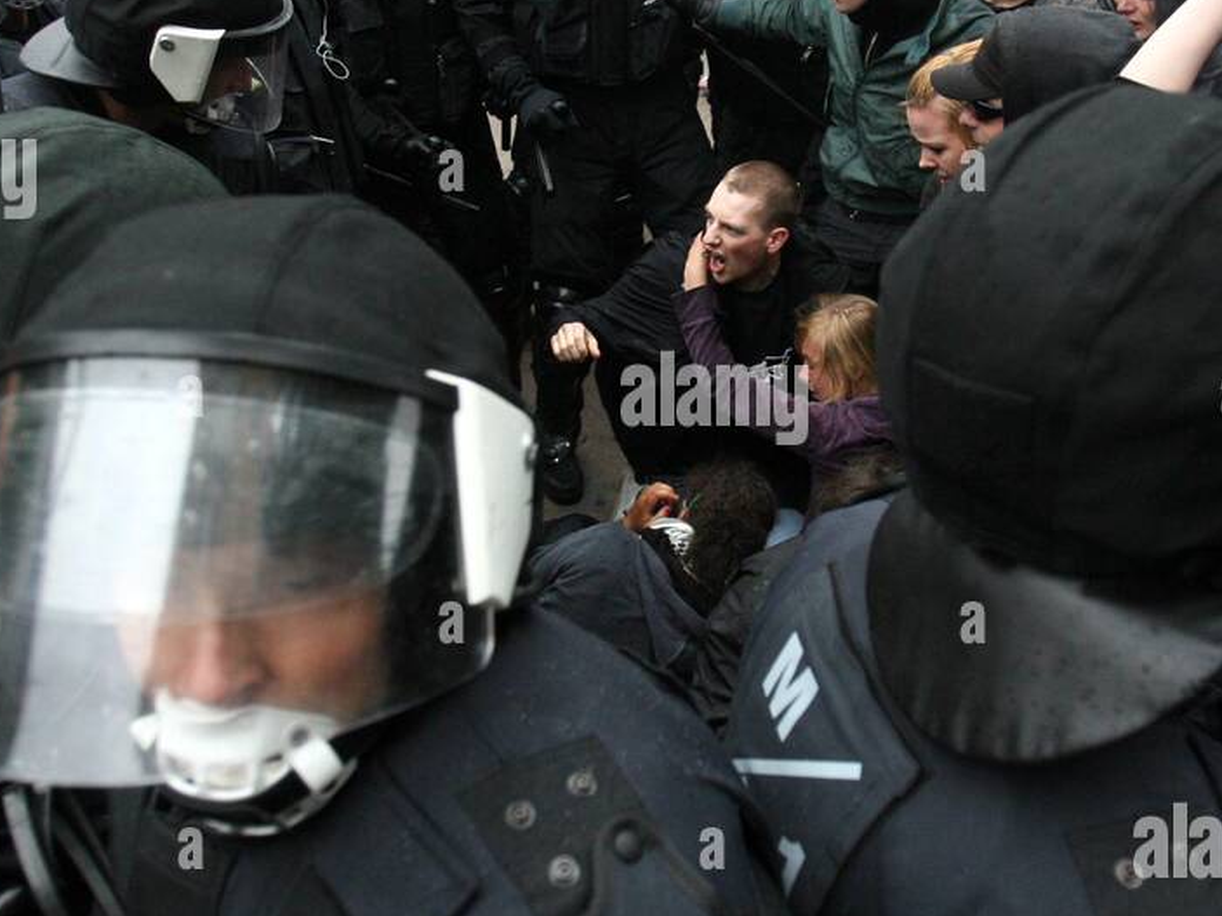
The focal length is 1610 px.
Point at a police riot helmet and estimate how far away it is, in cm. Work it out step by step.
Pixel: (230, 510)
Edges: (26, 781), (428, 247)
Apparent size = sqrt((428 - 26)^2 + (781 - 247)^2) = 668 px
True size: about 33.4 cm
Distance = focal length * true size / apparent size = 1610 * 33.4 / 668 = 80.5 cm
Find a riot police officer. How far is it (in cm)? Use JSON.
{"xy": [1069, 645], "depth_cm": 78.9}
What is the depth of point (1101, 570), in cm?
78.5
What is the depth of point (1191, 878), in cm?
79.6
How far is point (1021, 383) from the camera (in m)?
0.749
